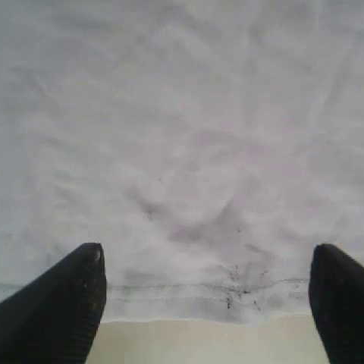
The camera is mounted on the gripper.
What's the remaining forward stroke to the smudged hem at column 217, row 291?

6.4 centimetres

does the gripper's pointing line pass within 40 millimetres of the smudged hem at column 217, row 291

nope

